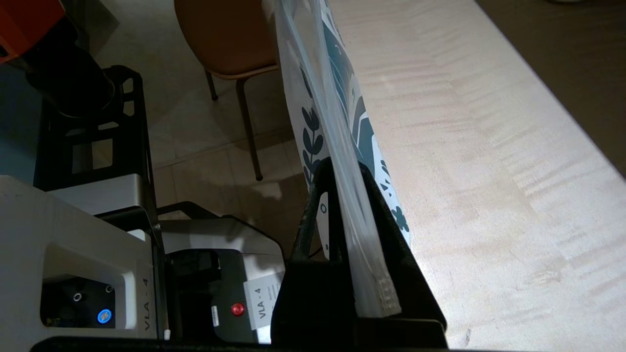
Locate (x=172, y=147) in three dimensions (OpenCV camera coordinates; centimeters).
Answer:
(-55.1, -10.4, 120.8)

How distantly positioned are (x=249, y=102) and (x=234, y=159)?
0.265 metres

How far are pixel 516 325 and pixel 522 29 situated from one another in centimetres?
28.4

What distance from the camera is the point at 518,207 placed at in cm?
23.5

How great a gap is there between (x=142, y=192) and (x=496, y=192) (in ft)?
1.452

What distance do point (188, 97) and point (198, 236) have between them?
768 mm

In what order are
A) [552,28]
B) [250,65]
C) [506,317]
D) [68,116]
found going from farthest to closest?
[250,65]
[68,116]
[552,28]
[506,317]

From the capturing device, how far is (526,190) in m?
0.240

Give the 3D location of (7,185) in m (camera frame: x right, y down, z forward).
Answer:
(-0.210, 0.008, 0.212)

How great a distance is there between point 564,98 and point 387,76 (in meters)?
0.158

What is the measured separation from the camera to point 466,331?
0.653 feet

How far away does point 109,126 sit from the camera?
50.7cm

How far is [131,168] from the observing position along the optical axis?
46.6 cm

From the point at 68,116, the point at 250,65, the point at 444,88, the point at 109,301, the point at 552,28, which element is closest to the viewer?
the point at 444,88

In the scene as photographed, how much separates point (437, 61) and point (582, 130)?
0.444 feet

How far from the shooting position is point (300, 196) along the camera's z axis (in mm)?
1102

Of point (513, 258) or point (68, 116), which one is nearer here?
point (513, 258)

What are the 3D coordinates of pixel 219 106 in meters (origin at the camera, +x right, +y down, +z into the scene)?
(-0.391, -0.279, 1.289)

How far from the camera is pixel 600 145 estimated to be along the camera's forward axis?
0.257 metres

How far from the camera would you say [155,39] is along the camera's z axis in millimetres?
1487

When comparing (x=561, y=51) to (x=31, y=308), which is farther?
(x=561, y=51)

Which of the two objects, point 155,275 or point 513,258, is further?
point 155,275

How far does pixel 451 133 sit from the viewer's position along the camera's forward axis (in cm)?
26.4
